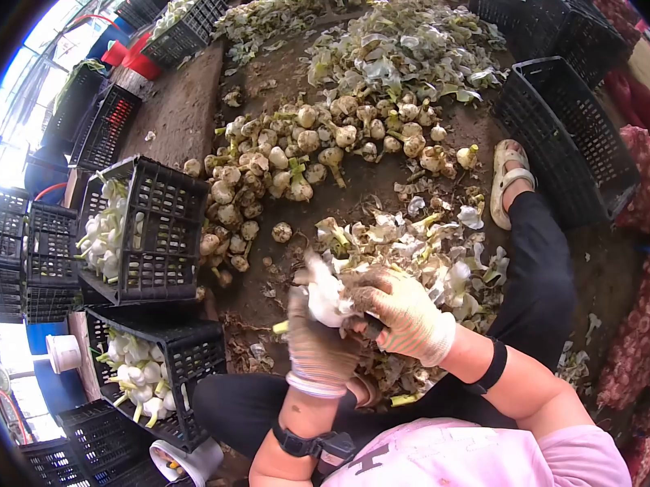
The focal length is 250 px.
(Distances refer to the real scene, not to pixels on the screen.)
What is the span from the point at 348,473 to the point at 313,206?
0.602 meters

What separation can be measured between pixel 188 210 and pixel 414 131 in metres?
0.600

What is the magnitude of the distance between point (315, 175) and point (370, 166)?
0.147m

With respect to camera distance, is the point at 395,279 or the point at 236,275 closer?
the point at 395,279

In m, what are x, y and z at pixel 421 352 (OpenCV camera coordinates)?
(0.101, 0.116, 0.233)

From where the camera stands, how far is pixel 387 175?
2.034 ft

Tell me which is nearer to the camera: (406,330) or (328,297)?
(406,330)

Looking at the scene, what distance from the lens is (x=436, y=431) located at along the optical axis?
214 mm

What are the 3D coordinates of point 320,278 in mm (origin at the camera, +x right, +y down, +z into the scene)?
(-5, 35, 246)

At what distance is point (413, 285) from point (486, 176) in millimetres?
511

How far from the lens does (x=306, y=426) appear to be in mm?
231

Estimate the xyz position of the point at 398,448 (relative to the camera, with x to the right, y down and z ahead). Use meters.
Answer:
(0.077, 0.228, 0.199)

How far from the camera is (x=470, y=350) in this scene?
224 millimetres

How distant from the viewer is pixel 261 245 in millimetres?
692

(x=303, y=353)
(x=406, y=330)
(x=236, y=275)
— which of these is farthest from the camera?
(x=236, y=275)

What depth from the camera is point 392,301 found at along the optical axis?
8.69 inches

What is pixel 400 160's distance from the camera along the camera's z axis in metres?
0.612

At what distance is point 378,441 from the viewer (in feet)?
0.833

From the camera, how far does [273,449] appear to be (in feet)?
0.762

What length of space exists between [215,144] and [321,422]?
84.1 centimetres

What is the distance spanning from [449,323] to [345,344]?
123 mm

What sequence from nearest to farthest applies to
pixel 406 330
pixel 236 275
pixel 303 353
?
pixel 406 330 < pixel 303 353 < pixel 236 275
